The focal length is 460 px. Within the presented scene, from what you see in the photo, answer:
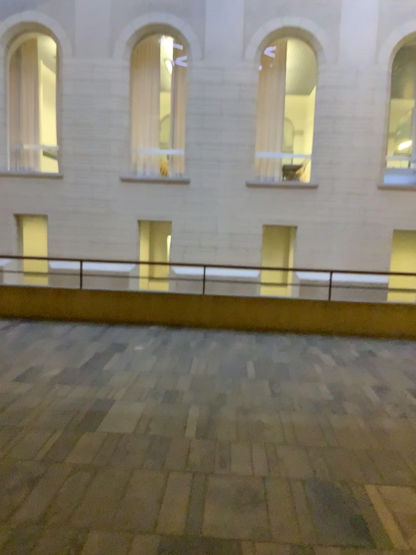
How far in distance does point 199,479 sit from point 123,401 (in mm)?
1287

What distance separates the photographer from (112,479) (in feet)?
8.94

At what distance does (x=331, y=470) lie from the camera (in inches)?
115

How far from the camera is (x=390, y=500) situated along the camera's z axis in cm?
263

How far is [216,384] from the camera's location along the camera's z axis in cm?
438

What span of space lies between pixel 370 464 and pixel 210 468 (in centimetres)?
106

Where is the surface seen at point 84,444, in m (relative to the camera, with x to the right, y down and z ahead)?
(-0.82, 1.16, 3.11)

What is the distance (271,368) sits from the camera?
4887mm

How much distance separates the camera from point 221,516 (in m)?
2.43

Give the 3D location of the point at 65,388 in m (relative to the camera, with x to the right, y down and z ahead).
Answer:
(-1.25, 1.03, 4.09)

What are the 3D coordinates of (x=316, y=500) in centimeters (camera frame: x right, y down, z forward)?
(61, 128, 259)

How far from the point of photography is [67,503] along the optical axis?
98.0 inches

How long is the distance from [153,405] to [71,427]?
71 centimetres

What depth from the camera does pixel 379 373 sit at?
15.8ft

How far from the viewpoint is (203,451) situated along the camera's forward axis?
3.11 meters
